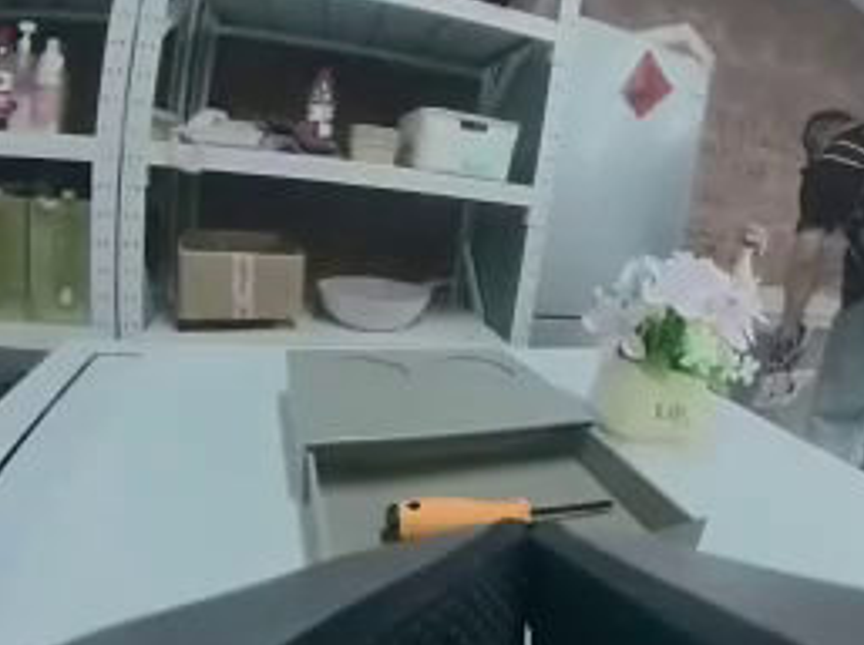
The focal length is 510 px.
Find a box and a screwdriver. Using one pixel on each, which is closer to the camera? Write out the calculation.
Box: pixel (237, 280), depth ≈ 105.6 cm
Screwdriver: pixel (415, 519), depth ≈ 29.1 cm
Depths: 29.1 < 105.6
Closer: screwdriver
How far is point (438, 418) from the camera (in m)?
0.386
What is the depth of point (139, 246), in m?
0.958
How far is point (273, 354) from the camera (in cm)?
58.1
